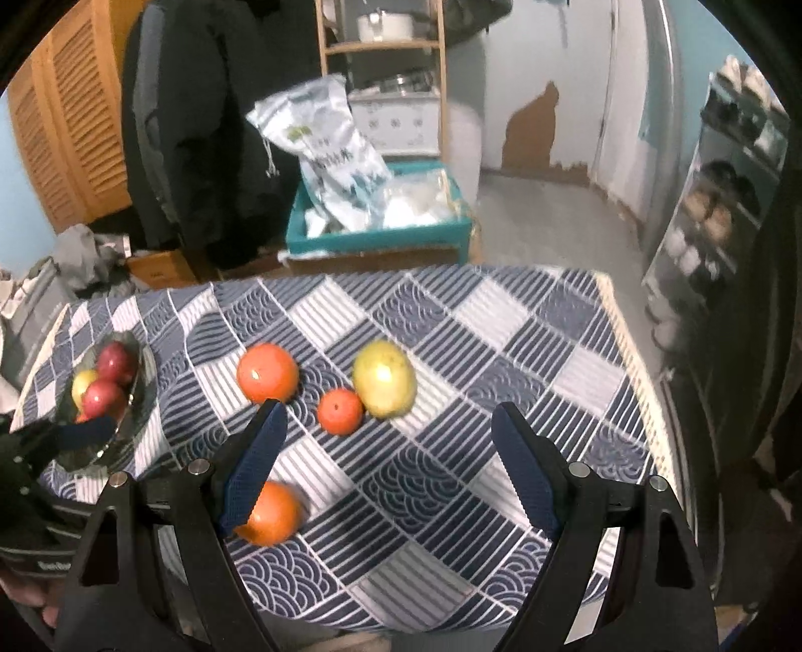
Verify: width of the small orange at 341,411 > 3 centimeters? yes
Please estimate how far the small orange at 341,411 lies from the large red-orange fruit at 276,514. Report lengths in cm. 11.3 centimeters
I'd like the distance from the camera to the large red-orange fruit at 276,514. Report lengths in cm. 19.8 centimeters
